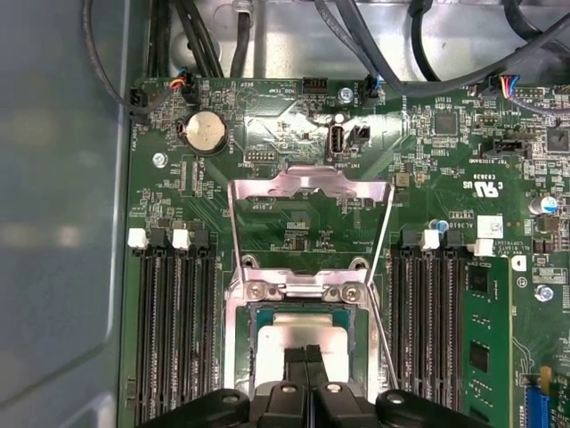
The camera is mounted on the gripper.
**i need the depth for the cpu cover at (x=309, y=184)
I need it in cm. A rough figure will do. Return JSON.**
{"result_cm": 17}

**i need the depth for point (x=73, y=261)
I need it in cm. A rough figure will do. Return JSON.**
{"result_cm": 14}

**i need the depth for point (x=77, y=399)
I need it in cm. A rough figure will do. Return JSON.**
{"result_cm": 14}

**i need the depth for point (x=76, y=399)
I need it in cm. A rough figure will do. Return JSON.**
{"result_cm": 14}

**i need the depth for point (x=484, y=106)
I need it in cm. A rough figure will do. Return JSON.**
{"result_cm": 18}

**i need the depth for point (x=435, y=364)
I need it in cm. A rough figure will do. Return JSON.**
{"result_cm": 17}

